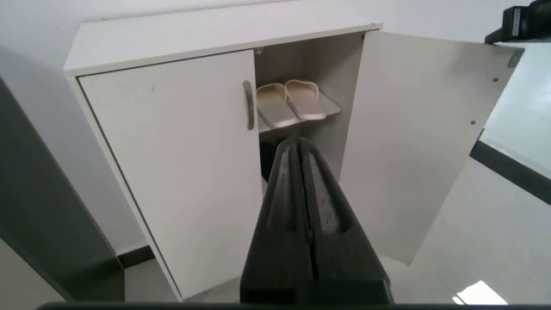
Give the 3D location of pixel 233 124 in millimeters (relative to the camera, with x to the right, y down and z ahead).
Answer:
(-76, -63, 509)

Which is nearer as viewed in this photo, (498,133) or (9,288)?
(9,288)

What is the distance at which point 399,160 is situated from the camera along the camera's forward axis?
64.1 centimetres

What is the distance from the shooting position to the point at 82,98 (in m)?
0.386

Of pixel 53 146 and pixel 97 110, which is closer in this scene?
pixel 97 110

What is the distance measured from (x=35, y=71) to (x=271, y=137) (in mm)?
582

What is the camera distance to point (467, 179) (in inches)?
48.92

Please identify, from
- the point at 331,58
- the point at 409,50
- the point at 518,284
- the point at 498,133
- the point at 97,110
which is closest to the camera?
the point at 97,110

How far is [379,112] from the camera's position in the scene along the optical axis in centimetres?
61.0

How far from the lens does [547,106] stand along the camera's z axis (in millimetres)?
1128

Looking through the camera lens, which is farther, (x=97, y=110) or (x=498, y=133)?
(x=498, y=133)

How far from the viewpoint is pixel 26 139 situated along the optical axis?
580mm

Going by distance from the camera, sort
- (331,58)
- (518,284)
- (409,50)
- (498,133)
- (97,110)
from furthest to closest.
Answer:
(498,133) > (518,284) > (331,58) > (409,50) > (97,110)

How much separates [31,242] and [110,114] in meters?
0.311

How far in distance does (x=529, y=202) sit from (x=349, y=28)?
1.232 metres

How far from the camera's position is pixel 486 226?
3.554 feet

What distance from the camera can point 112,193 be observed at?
2.577 feet

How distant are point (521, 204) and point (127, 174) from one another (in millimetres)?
1469

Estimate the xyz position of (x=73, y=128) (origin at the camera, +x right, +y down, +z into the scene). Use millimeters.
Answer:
(-477, -72, 653)

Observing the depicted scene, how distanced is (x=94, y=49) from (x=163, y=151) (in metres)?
0.186

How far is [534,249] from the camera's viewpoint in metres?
1.030

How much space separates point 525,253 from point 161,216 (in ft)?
4.128

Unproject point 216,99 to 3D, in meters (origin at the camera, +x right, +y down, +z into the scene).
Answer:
(-0.099, -0.100, 0.470)
